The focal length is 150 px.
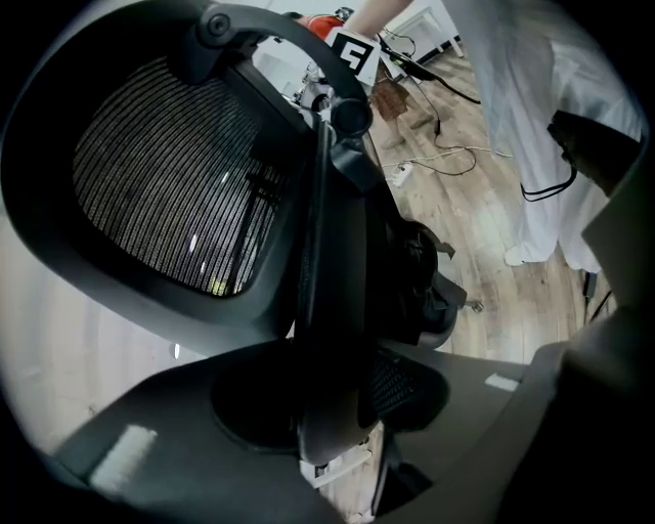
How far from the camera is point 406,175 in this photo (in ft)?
3.747

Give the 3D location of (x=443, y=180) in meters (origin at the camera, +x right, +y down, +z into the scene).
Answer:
(0.840, -0.584, 0.887)

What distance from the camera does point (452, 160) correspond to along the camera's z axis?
2.721 feet

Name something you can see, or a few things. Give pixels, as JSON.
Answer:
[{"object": "mesh backrest", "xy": [173, 173]}]

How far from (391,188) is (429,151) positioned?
467mm

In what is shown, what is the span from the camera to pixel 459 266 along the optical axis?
2.438ft

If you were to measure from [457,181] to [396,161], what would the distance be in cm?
68.1

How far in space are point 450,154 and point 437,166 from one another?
0.148 metres

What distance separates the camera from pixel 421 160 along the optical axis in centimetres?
105.8

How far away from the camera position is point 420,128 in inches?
42.48

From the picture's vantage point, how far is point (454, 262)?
76.8cm

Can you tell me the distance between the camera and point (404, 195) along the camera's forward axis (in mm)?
1151

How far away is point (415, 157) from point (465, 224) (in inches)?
31.25

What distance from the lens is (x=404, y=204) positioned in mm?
1142

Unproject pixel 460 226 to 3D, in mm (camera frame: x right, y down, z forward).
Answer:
(819, -214, 771)
